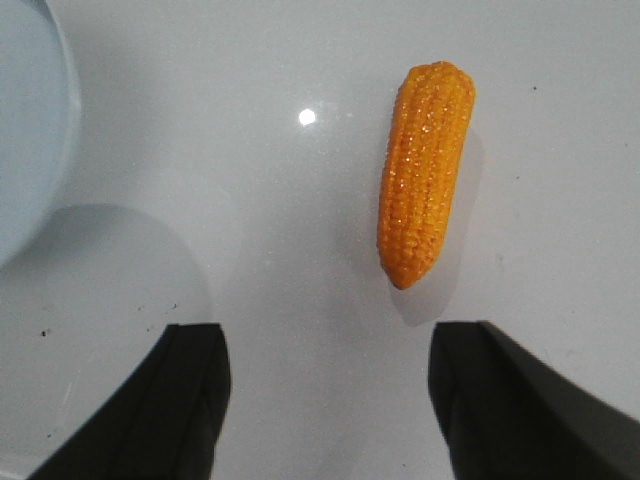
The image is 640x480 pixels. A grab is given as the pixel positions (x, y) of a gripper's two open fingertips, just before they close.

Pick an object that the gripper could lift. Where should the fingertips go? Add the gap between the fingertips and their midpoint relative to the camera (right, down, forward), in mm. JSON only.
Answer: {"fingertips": [[367, 172], [471, 193]], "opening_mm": 64, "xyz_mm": [62, -28, 303]}

